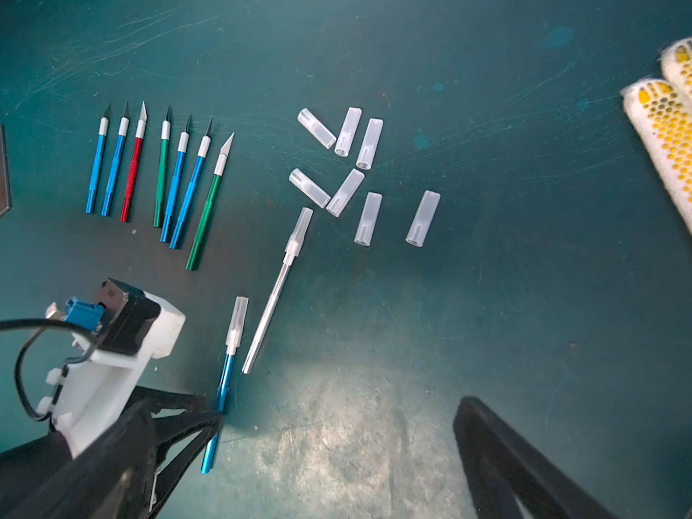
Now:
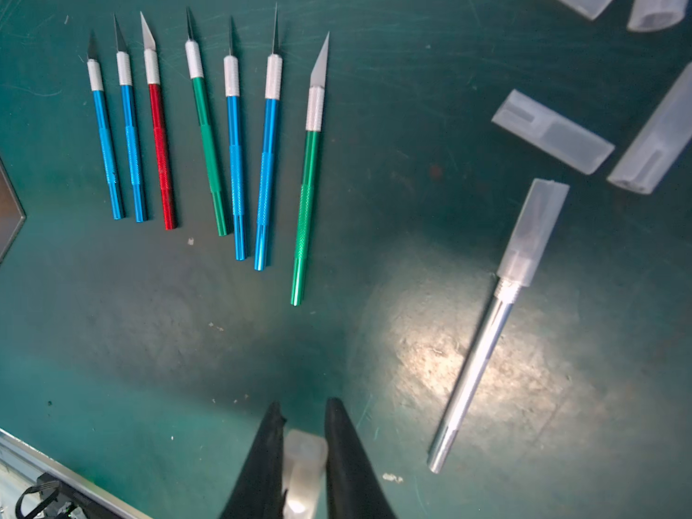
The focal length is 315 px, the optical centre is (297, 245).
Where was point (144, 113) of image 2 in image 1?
[128, 152]
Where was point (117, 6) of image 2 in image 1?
[130, 95]
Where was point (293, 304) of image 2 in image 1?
[188, 269]
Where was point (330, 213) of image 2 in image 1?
[218, 218]
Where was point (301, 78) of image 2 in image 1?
[217, 149]
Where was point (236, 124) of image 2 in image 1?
[179, 166]
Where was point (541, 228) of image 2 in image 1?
[304, 229]
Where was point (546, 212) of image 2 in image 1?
[306, 223]
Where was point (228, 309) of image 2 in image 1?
[147, 275]
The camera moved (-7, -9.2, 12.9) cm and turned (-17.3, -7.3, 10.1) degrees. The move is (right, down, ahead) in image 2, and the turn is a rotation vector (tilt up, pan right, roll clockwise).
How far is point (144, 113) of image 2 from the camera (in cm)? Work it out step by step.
Match in image 1: (128, 152)
Lens distortion: small, but non-square pixels can throw off triangulation
Depth by eye ≈ 23.0 cm
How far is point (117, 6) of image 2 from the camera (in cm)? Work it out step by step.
Match in image 1: (130, 95)
Lens distortion: small, but non-square pixels can throw off triangulation
Depth by eye ≈ 22.5 cm
